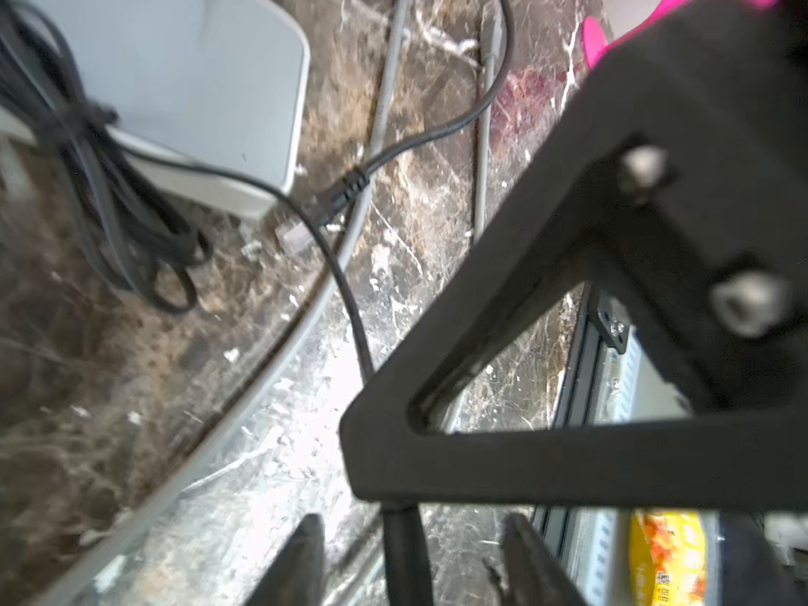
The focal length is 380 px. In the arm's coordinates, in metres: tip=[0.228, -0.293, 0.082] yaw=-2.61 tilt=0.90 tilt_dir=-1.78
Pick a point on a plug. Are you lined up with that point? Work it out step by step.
Plug: at (409, 570)
Going straight down, the gripper lands at: (291, 479)
Error right in the image ≈ -0.021 m (as if seen from straight overhead; perspective puts the point's pixel right of the landing spot)
Error up in the image ≈ 0.006 m (as if seen from straight overhead; perspective puts the point's pixel below the landing spot)
Image right, in the arm's axes = (cos(yaw), sin(yaw)) = (cos(-2.61), sin(-2.61)) = (-0.862, -0.507)
Image up, in the arm's axes = (-sin(yaw), cos(yaw)) = (0.507, -0.862)
Move = error right × image right + error up × image up = -0.021 × (-0.862, -0.507) + 0.006 × (0.507, -0.862) = (0.021, 0.005) m
Target = tip + move = (0.228, -0.293) + (0.021, 0.005) = (0.249, -0.288) m
Distance to move = √(0.021² + 0.005²) = 0.022 m
Lined up (within 0.02 m)? 0.022 ≥ 0.02, so no
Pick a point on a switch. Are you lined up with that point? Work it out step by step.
Switch: at (186, 73)
Going straight down, the gripper lands at: (291, 479)
Error right in the image ≈ -0.051 m
Error up in the image ≈ 0.125 m
Image right, in the arm's axes = (cos(yaw), sin(yaw)) = (cos(-2.61), sin(-2.61)) = (-0.862, -0.507)
Image up, in the arm's axes = (-sin(yaw), cos(yaw)) = (0.507, -0.862)
Move = error right × image right + error up × image up = -0.051 × (-0.862, -0.507) + 0.125 × (0.507, -0.862) = (0.107, -0.082) m
Target = tip + move = (0.228, -0.293) + (0.107, -0.082) = (0.335, -0.375) m
Distance to move = √(0.107² + (-0.082)²) = 0.135 m
Lined up (within 0.02 m)? 0.135 ≥ 0.02, so no
